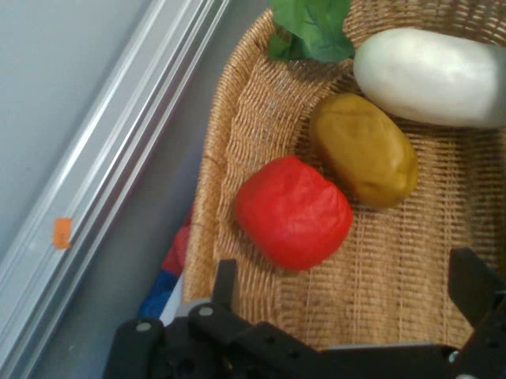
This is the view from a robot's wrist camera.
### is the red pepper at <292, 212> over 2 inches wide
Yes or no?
Yes.

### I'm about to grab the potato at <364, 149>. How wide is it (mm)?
50

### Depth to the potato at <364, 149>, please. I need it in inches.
12.1

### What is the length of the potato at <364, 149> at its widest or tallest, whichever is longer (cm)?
8.9

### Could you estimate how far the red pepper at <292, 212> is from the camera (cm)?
29.5

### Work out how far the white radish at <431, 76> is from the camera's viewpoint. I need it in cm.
31.2

